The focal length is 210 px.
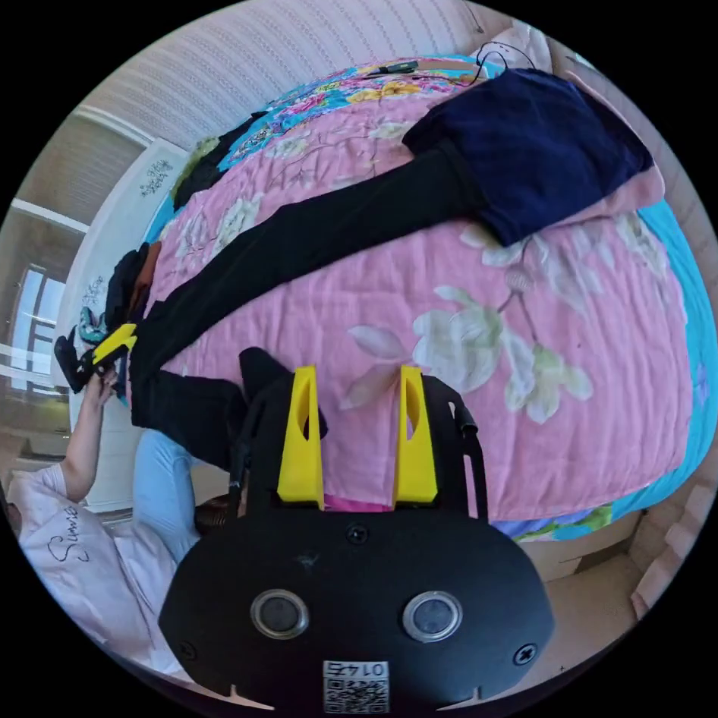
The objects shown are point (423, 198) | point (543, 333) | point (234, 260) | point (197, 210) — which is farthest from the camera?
point (197, 210)

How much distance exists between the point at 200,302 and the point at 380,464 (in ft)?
1.36

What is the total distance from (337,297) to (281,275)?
0.309 feet

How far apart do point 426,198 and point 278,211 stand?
0.768 feet

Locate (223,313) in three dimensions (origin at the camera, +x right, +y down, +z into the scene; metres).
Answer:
(-0.225, -0.077, 0.310)

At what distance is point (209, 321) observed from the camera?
1.072ft

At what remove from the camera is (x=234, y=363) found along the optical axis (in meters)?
0.28

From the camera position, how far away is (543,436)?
5.28 inches

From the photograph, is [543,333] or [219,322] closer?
[543,333]

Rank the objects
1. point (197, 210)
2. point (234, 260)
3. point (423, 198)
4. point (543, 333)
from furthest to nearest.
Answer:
point (197, 210) > point (234, 260) > point (423, 198) > point (543, 333)

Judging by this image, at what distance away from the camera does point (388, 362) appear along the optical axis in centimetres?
20.0

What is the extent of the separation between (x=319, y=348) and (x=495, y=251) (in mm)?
214

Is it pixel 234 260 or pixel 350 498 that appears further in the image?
pixel 234 260

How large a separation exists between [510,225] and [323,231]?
0.697 ft

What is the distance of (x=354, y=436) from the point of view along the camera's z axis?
0.20m

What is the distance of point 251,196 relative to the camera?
366 millimetres

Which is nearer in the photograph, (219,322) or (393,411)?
(393,411)

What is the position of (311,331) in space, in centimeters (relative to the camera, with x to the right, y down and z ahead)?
(-5.3, -3.1, 23.5)

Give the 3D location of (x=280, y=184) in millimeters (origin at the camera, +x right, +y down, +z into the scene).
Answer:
(-157, -353, 329)

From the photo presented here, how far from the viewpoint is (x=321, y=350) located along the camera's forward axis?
0.23 m

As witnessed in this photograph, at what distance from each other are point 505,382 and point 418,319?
98 millimetres

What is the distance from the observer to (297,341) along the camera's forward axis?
0.24 m
